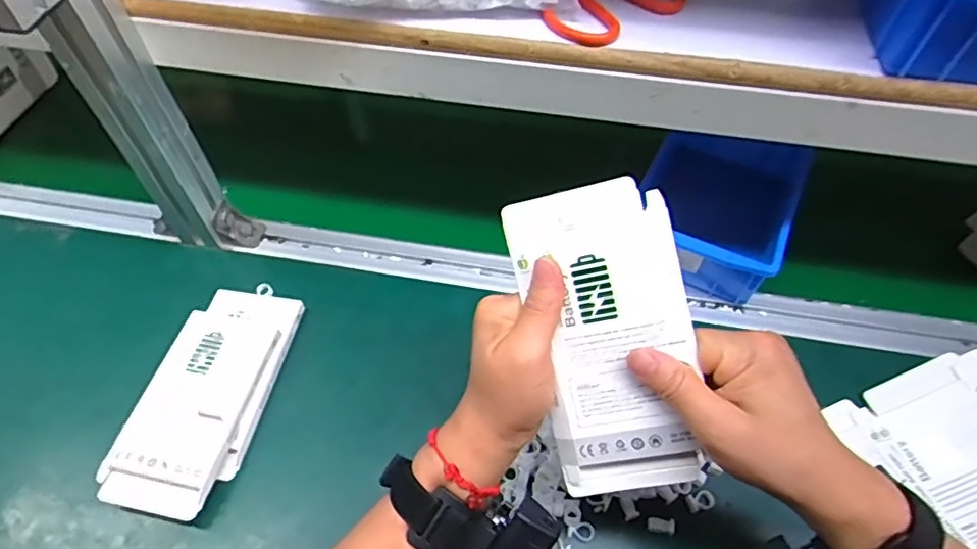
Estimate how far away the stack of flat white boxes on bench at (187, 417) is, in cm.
47.8
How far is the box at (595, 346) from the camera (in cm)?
33.2
